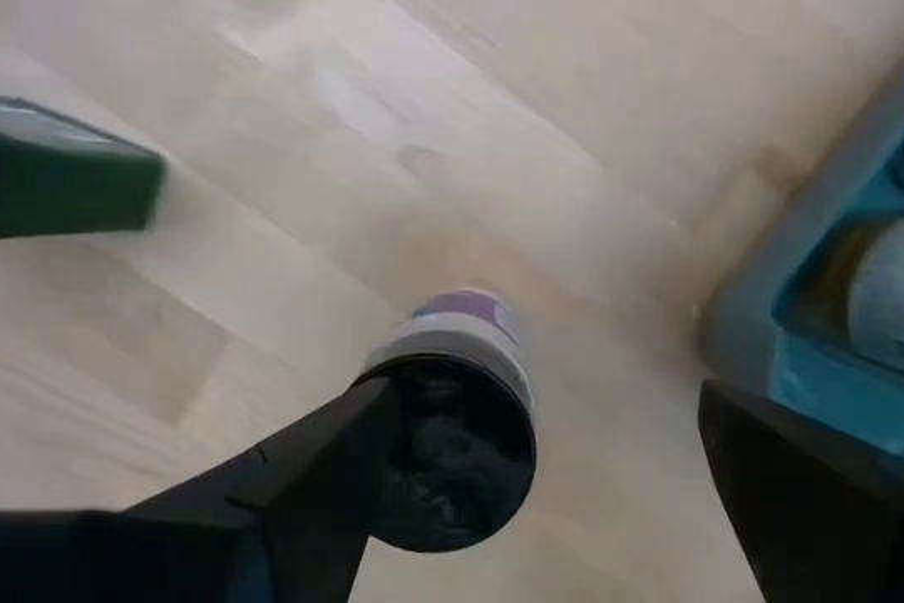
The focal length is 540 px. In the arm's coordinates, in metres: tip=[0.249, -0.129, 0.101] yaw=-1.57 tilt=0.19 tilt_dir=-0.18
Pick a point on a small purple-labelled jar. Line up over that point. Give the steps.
Small purple-labelled jar: at (456, 417)
Where the gripper would land: (518, 316)
Offset right in the image ≈ -0.019 m
Offset up in the image ≈ -0.005 m
Image right, in the arm's axes = (cos(yaw), sin(yaw)) = (cos(-1.57), sin(-1.57)) = (0.001, -1.000)
Image up, in the arm's axes = (-sin(yaw), cos(yaw)) = (1.000, 0.001)
Move = offset right × image right + offset up × image up = -0.019 × (0.001, -1.000) + (-0.005) × (1.000, 0.001) = (-0.005, 0.019) m
Target = tip + move = (0.249, -0.129) + (-0.005, 0.019) = (0.244, -0.110) m
Length of the move = √((-0.005)² + 0.019²) = 0.01965 m
Lined up to begin with (within 0.02 m)? 0.01965 < 0.02, so yes
